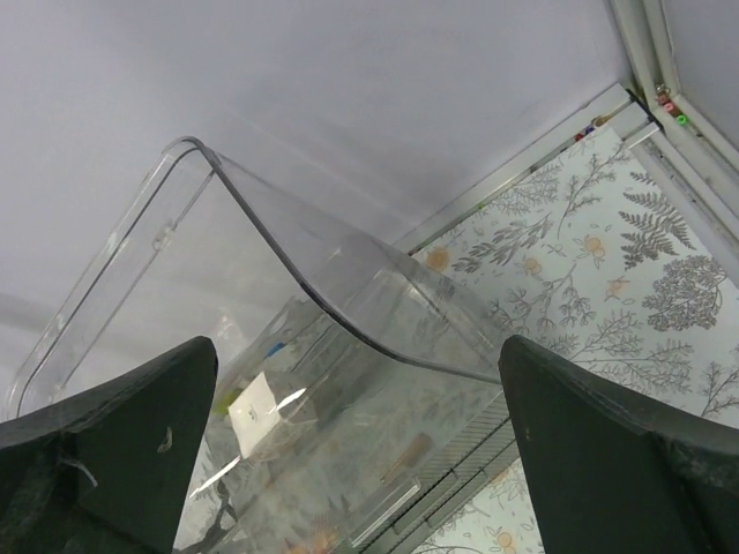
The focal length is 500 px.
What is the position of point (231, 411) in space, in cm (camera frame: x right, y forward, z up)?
(-12.5, 44.8, -12.2)

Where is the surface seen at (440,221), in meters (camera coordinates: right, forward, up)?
(0.080, 0.564, 0.063)

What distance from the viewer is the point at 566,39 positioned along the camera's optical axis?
43.7cm

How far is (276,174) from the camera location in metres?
0.46

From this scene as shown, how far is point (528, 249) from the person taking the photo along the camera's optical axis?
0.49 metres

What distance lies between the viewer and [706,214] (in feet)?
1.36

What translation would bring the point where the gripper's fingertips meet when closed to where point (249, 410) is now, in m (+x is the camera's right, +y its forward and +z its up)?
(-0.101, 0.285, -0.097)

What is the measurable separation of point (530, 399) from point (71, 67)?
35.5 cm

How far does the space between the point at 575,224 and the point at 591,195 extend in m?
0.03

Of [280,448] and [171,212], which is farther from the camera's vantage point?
[280,448]

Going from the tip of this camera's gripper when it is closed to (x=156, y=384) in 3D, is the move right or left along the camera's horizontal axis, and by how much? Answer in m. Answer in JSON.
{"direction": "left", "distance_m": 0.042}

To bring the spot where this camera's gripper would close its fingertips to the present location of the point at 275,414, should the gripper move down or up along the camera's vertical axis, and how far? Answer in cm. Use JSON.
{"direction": "down", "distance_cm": 9.5}

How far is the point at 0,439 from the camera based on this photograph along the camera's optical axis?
2.81 inches

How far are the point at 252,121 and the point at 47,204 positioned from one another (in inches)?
7.18

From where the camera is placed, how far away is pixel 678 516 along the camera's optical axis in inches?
2.59

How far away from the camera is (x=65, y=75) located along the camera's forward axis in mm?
329

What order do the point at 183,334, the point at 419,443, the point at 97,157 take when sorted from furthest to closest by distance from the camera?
1. the point at 183,334
2. the point at 97,157
3. the point at 419,443

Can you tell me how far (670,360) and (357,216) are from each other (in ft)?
1.04

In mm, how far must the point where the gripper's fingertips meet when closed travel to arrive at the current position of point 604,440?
77

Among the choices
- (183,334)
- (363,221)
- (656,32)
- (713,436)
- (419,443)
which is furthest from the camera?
(183,334)

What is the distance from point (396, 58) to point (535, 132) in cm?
19.5

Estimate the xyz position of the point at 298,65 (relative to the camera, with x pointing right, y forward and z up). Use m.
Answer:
(-0.053, 0.375, 0.159)

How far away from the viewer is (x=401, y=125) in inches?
17.92

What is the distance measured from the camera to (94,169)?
1.283 feet

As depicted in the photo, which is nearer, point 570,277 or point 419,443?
point 419,443

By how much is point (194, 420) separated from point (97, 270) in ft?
0.70

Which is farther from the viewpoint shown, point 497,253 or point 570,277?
point 497,253
